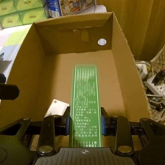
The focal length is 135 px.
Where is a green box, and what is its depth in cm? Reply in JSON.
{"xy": [85, 97], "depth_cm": 11.9}
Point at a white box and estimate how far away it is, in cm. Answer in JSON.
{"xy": [56, 108], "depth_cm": 28.1}
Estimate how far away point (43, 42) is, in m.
0.372
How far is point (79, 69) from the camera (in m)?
0.133
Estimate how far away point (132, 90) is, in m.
0.226
